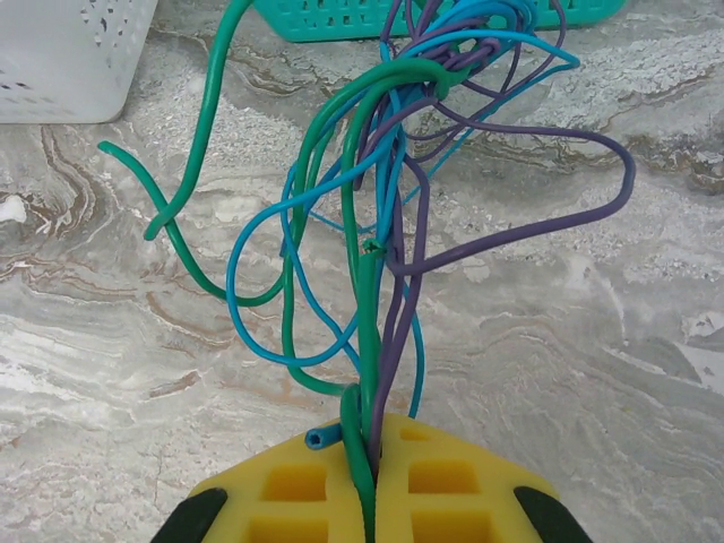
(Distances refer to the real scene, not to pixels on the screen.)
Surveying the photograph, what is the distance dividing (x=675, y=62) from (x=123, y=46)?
299 mm

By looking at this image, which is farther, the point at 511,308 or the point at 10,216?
the point at 10,216

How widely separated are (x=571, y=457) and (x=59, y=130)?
322mm

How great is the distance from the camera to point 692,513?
0.164 metres

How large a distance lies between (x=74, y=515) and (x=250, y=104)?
0.219 metres

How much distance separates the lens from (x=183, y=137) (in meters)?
0.250

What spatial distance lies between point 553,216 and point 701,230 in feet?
0.215

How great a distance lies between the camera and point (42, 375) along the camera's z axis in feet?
0.688

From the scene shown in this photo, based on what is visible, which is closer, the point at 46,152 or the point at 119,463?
the point at 119,463

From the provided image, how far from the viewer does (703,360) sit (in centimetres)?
18.1

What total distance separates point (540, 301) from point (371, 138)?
133 mm

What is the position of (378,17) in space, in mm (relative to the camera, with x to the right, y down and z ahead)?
(8, -136, 234)

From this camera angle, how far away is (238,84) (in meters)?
0.260

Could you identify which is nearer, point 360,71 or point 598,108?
point 598,108

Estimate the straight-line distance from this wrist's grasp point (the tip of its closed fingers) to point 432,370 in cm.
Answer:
10.3

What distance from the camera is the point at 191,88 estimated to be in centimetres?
26.2

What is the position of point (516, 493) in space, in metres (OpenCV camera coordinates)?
(0.021, 0.031, 0.060)

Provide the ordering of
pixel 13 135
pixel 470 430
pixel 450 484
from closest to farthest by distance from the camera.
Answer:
pixel 450 484 → pixel 470 430 → pixel 13 135

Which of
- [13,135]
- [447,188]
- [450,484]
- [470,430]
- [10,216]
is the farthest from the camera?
[13,135]

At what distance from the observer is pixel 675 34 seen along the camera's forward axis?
9.42 inches

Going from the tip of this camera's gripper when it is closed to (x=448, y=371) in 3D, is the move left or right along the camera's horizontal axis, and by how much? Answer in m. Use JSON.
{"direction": "right", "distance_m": 0.036}

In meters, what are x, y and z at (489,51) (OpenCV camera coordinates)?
(0.033, -0.058, 0.115)

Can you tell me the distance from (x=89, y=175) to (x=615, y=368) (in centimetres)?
28.5

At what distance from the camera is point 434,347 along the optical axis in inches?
7.67

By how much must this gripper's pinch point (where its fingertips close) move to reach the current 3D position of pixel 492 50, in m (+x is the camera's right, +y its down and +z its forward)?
(0.033, -0.094, 0.023)

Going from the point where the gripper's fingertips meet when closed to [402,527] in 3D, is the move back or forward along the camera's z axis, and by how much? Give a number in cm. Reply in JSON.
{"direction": "back", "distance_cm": 3.9}

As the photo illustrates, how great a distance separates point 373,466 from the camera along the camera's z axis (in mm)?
69
